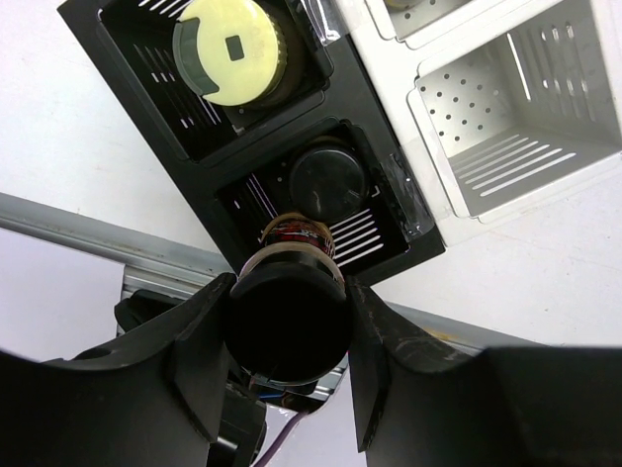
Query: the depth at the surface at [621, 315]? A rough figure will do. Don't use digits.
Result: fourteen inches
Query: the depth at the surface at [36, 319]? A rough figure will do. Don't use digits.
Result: fifteen inches
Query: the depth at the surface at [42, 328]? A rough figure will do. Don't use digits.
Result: fifteen inches
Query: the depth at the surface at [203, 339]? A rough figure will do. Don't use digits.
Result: four inches
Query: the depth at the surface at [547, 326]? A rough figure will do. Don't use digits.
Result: fifteen inches
